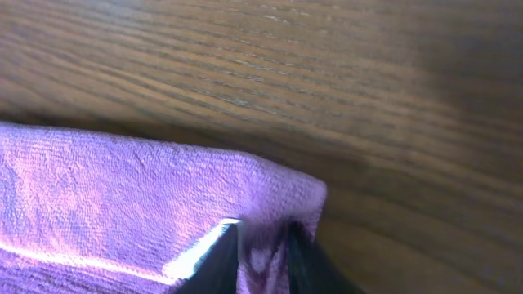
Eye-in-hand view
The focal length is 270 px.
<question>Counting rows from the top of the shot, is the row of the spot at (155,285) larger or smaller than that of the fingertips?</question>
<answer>larger</answer>
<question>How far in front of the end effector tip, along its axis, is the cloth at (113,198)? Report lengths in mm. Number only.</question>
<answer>27</answer>
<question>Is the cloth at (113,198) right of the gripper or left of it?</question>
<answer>left</answer>
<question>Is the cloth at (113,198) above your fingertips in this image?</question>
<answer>yes</answer>
